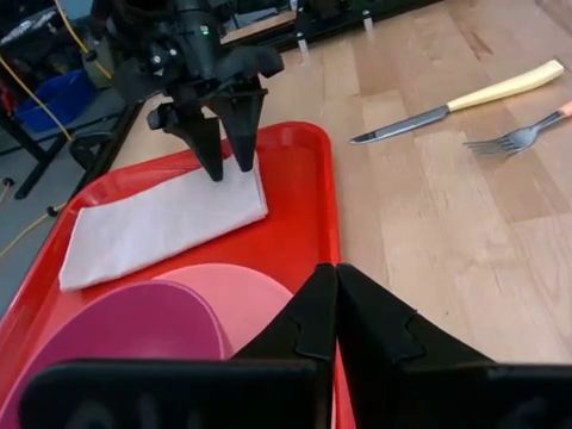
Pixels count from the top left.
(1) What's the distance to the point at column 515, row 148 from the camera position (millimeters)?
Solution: 342mm
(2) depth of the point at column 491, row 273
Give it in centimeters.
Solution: 27.3cm
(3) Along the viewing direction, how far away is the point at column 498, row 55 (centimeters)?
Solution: 44.0cm
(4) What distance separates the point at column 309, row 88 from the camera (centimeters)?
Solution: 53.6cm
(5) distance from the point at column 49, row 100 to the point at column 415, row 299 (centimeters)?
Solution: 317.4cm
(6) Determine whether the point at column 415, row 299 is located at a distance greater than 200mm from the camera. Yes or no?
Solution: yes
